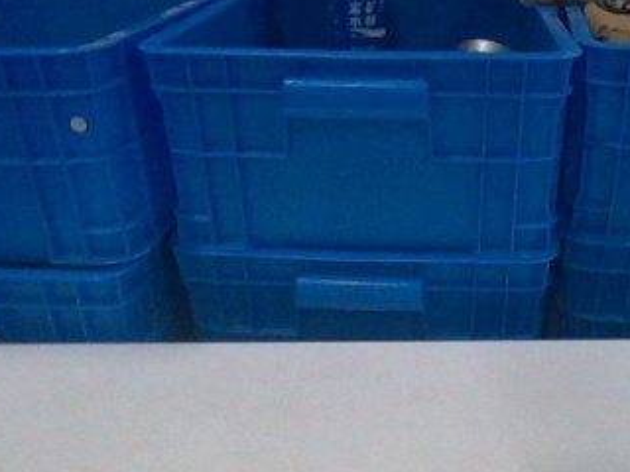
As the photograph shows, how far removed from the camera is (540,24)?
717 mm

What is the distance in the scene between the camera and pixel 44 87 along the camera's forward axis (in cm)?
58.5

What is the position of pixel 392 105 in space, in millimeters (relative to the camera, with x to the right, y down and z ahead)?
(56, -91, 573)

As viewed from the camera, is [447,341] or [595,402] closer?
[595,402]

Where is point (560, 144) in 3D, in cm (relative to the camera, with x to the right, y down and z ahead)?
(18.7, -7.0, 59.9)

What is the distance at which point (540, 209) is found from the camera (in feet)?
2.003

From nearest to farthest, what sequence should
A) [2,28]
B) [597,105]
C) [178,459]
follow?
1. [178,459]
2. [597,105]
3. [2,28]

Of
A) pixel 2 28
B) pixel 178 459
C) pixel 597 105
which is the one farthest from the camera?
pixel 2 28

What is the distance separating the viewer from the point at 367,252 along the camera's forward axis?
643 mm

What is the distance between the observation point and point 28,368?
61.4 cm

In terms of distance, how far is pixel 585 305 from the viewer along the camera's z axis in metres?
0.674

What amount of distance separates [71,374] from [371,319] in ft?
0.761

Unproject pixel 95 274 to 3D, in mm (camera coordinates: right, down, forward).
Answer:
(-163, 31, 633)

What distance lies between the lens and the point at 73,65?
1.891 feet

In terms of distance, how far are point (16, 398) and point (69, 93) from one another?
214mm

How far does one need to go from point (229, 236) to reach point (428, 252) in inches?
6.29

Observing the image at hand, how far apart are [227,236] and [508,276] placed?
228mm

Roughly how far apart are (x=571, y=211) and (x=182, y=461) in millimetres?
373

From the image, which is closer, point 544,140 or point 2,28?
point 544,140

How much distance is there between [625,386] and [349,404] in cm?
19.5

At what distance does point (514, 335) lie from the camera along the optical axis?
654mm

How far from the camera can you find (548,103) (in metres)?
0.574

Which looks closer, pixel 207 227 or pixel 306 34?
pixel 207 227
